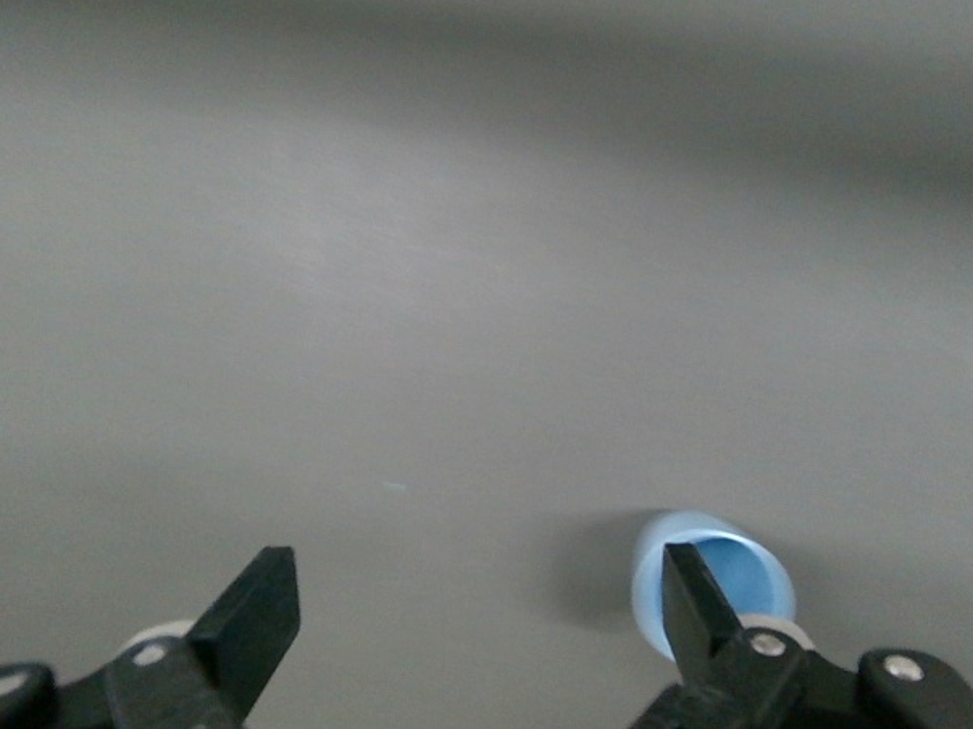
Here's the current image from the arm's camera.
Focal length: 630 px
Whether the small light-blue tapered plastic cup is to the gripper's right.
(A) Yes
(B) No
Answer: (A) Yes
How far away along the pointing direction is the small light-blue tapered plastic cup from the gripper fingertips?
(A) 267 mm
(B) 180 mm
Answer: (A) 267 mm
